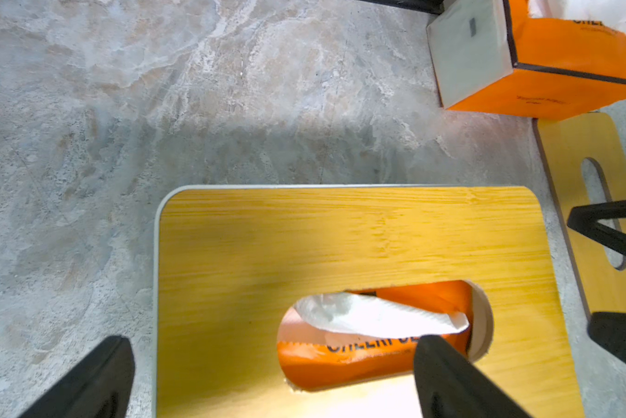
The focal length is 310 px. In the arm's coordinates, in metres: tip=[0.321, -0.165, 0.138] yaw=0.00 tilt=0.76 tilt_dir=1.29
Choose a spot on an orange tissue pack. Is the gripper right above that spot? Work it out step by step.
Orange tissue pack: at (338, 365)
Where the gripper would land: (248, 324)
Error right in the image ≈ 0.044 m
Error up in the image ≈ -0.019 m
Image right, in the arm's axes = (cos(yaw), sin(yaw)) = (cos(0.00), sin(0.00)) = (1.000, 0.000)
Image up, in the arm's axes = (-sin(yaw), cos(yaw)) = (0.000, 1.000)
Move = error right × image right + error up × image up = 0.044 × (1.000, 0.000) + (-0.019) × (0.000, 1.000) = (0.044, -0.019) m
Goal = tip + move = (0.321, -0.165) + (0.044, -0.019) = (0.365, -0.184) m
Distance to move = √(0.044² + (-0.019)²) = 0.048 m
Lined up (within 0.02 m)? 0.048 ≥ 0.02, so no
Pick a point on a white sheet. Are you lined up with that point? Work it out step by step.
White sheet: at (373, 317)
Where the gripper would land: (248, 324)
Error right in the image ≈ 0.062 m
Error up in the image ≈ 0.000 m
Image right, in the arm's axes = (cos(yaw), sin(yaw)) = (cos(0.00), sin(0.00)) = (1.000, 0.000)
Image up, in the arm's axes = (-sin(yaw), cos(yaw)) = (0.000, 1.000)
Move = error right × image right + error up × image up = 0.062 × (1.000, 0.000) + 0.000 × (0.000, 1.000) = (0.062, 0.000) m
Goal = tip + move = (0.321, -0.165) + (0.062, 0.000) = (0.383, -0.165) m
Distance to move = √(0.062² + 0.000²) = 0.062 m
Lined up (within 0.02 m)? 0.062 ≥ 0.02, so no
